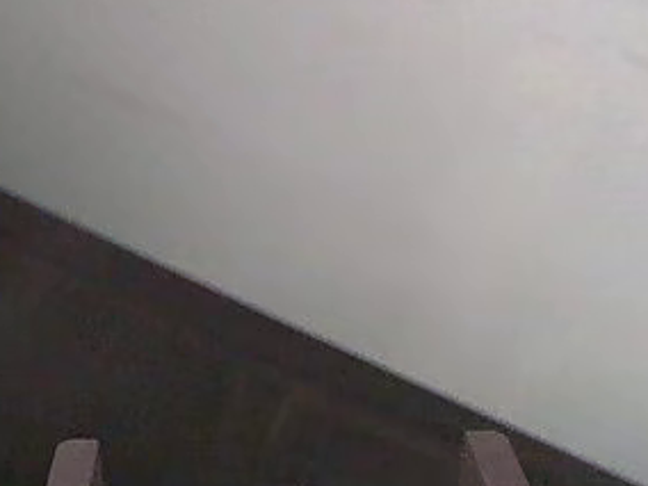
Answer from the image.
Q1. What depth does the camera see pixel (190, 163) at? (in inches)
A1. ~30.6 inches

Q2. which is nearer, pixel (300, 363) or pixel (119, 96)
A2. pixel (300, 363)

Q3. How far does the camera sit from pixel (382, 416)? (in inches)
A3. ~16.8 inches

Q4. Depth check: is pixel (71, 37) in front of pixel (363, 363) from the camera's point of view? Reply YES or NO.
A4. NO

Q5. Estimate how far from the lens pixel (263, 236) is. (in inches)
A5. ~31.1 inches

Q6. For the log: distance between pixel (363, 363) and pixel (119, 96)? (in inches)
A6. ~16.1 inches

